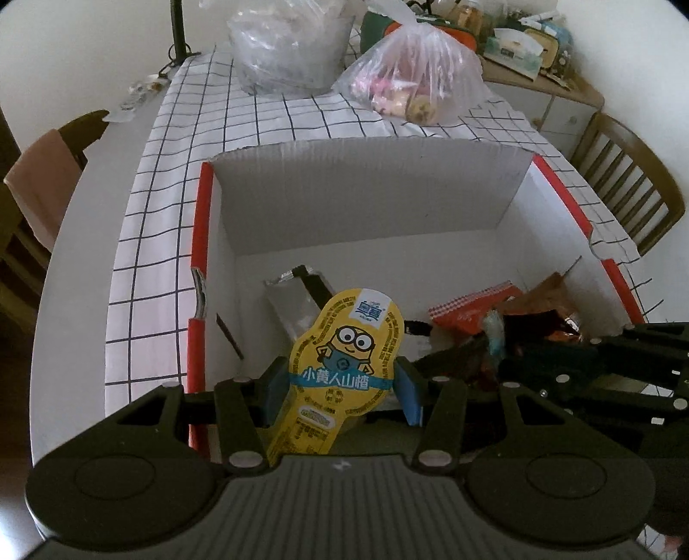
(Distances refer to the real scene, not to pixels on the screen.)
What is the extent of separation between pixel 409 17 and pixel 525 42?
0.55 meters

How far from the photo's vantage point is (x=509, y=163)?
0.799 ft

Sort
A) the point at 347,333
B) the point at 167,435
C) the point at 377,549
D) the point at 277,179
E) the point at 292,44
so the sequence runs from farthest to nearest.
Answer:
the point at 292,44 > the point at 277,179 > the point at 347,333 > the point at 167,435 > the point at 377,549

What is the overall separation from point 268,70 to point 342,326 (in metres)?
0.46

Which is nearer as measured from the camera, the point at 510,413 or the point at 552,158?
the point at 510,413

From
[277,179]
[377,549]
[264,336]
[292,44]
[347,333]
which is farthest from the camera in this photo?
[292,44]

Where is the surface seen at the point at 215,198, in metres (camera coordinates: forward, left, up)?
(0.193, 0.081, 0.057)

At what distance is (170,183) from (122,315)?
0.18 m

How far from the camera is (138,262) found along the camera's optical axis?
10.69 inches

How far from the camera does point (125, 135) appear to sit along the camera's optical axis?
40.5cm

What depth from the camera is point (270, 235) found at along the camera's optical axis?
26.7 cm

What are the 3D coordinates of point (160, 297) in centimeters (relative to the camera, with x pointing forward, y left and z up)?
(25.4, 15.9, -1.0)

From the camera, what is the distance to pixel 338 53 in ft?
1.38

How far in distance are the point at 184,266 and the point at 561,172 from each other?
0.55m

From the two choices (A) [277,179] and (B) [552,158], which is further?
(B) [552,158]

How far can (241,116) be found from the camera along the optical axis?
421 mm

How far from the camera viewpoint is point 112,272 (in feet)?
0.88

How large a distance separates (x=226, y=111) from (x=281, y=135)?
0.444 feet

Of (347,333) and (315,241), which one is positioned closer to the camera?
(347,333)

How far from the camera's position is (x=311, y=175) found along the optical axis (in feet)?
0.74

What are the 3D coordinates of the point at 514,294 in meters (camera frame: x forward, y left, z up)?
(0.261, -0.157, -0.007)

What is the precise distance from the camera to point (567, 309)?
0.17 m

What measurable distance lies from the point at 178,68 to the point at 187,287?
563mm
